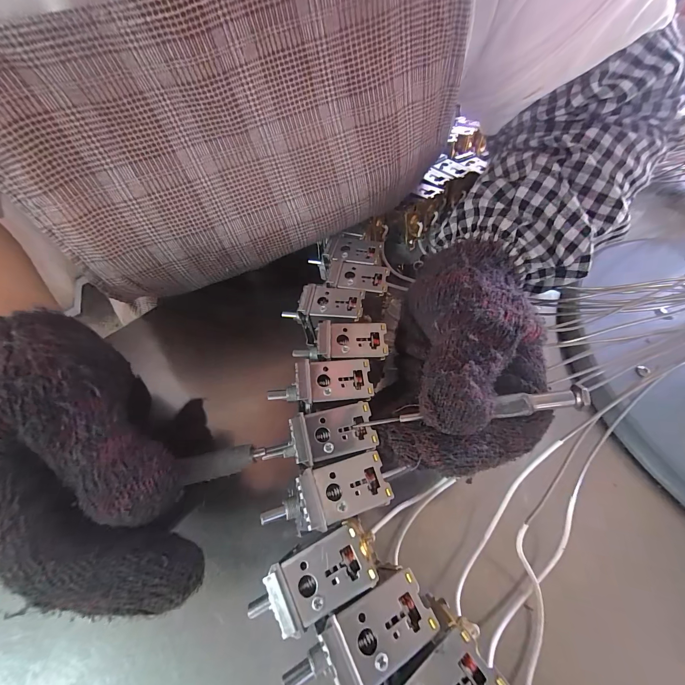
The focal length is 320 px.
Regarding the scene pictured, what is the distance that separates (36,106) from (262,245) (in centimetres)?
11.0

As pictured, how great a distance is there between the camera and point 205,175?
0.175 metres

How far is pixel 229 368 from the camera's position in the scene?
29.2 centimetres

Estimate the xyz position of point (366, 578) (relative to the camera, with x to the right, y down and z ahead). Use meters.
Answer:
(0.009, 0.086, 0.117)

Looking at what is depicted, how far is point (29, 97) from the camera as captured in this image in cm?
13.2

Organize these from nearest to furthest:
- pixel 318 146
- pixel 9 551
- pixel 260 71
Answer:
pixel 9 551 < pixel 260 71 < pixel 318 146

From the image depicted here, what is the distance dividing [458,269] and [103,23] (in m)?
0.181

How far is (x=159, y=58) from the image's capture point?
0.137 metres

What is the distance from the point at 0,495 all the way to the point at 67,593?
0.040 metres

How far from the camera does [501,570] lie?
0.178 m

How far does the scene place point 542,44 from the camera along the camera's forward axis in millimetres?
180

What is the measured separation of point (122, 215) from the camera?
0.554ft

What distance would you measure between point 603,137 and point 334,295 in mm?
193

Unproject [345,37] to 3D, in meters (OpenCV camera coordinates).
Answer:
(0.001, -0.142, 0.150)

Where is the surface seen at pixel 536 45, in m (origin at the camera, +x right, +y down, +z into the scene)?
(0.109, -0.167, 0.181)

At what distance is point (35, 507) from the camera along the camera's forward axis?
0.109m

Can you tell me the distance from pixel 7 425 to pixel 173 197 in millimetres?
124

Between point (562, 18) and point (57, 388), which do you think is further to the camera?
point (562, 18)

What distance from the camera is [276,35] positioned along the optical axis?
0.146 metres

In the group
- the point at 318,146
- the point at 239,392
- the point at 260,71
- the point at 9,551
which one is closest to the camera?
the point at 9,551

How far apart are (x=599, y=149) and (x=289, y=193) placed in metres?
0.195

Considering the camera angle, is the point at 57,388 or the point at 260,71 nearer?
the point at 57,388

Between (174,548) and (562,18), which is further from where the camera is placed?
(562,18)
